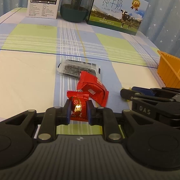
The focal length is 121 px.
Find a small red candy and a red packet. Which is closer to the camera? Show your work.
Small red candy: pixel (77, 107), depth ≈ 14.4 cm
Red packet: pixel (92, 89), depth ≈ 20.5 cm
Depths: 14.4 < 20.5
Closer to the camera: small red candy
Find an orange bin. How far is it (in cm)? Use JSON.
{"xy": [179, 72], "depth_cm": 37.8}
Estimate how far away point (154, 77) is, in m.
0.323
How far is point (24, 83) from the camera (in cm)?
20.3
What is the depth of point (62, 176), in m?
0.035
